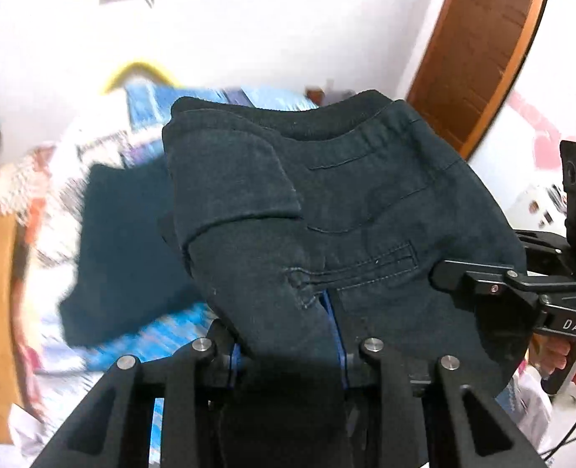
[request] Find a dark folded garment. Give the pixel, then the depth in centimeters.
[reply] (120, 246), 33.5 cm
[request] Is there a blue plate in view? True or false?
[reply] false
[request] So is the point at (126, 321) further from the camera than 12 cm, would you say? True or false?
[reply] true
